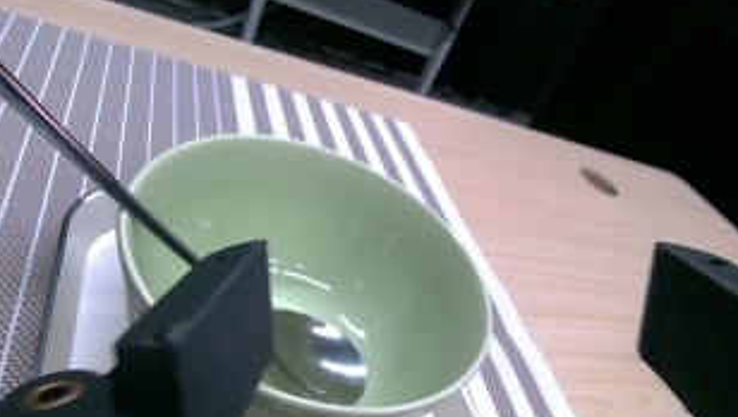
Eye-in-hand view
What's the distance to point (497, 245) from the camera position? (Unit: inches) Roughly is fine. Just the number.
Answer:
14
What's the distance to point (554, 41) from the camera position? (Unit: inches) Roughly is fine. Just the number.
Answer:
100
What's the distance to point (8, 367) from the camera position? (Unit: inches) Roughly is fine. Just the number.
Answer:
7
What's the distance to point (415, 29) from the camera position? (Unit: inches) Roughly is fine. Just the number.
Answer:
83
